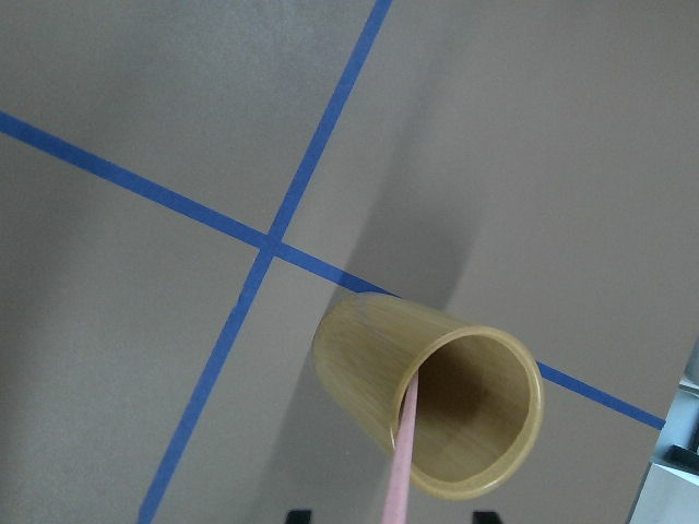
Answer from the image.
Who's farther from the camera here, the spot at pixel (73, 106) or the spot at pixel (594, 213)? Answer: The spot at pixel (594, 213)
Who's farther from the camera here, the spot at pixel (443, 214) or the spot at pixel (627, 194)? Answer: The spot at pixel (627, 194)
Who's farther from the camera here, the spot at pixel (160, 205) or the spot at pixel (422, 163)? Answer: The spot at pixel (422, 163)
how far away is the spot at pixel (549, 134) from the camera in this shot Answer: Roughly 394 mm
